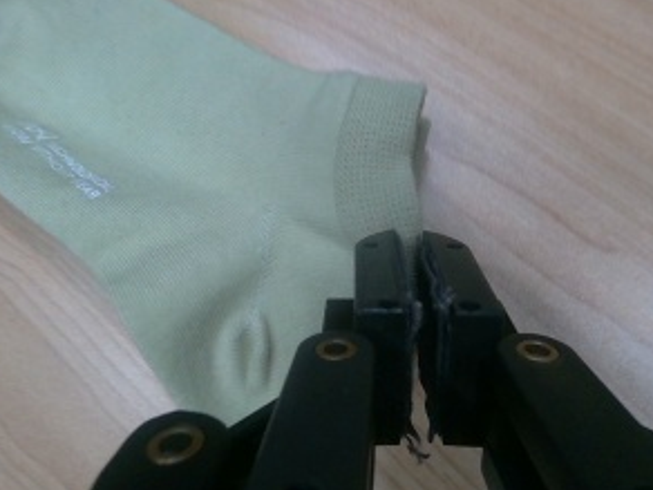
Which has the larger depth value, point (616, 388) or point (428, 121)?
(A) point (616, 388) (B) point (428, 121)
(B)
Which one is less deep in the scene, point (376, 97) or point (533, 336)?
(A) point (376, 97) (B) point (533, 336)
(B)
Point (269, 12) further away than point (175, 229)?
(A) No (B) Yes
(B)
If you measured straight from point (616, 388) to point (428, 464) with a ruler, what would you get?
0.05 metres
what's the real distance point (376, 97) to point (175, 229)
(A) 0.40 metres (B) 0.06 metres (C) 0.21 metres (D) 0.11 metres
(B)
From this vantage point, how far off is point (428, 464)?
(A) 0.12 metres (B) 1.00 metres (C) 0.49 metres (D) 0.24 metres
(A)
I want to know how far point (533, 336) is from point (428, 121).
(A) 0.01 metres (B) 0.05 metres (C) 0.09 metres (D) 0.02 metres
(C)
